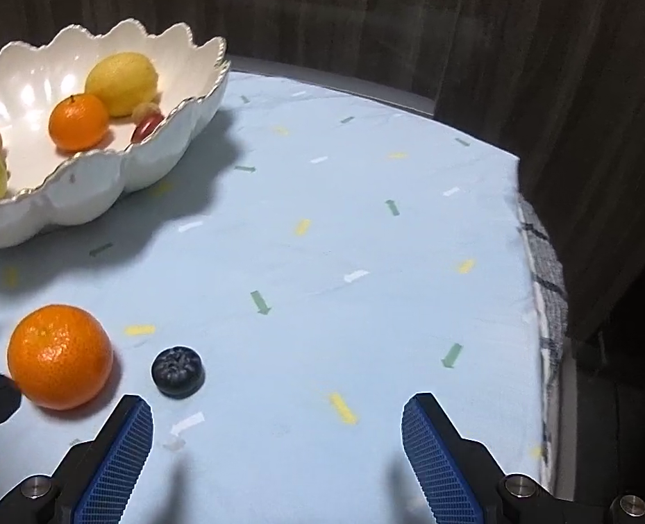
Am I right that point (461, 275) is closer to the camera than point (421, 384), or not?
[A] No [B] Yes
A
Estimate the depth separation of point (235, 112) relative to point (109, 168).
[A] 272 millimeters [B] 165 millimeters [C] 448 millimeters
B
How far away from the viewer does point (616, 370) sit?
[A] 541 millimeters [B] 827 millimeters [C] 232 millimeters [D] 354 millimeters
A
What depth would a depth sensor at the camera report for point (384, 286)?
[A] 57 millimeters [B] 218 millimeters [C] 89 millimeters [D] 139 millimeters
B
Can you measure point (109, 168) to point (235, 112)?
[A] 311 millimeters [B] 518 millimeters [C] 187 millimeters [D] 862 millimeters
C
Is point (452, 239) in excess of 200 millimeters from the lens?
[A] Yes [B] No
A
